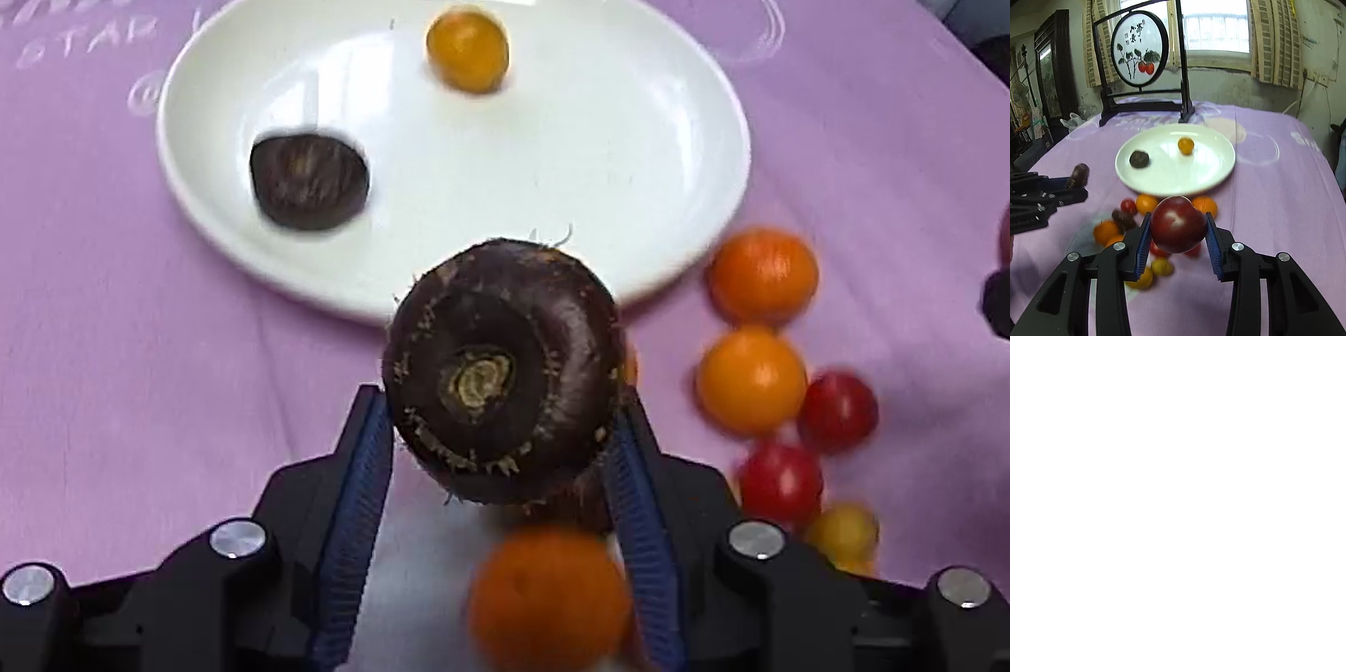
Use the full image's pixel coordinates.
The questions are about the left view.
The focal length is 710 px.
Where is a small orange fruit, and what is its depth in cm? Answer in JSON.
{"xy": [466, 50], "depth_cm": 31.9}
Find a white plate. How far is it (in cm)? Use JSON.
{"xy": [620, 212], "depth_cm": 29.3}
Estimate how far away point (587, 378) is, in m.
0.100
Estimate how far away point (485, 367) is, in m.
0.104
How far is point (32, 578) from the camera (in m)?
0.061
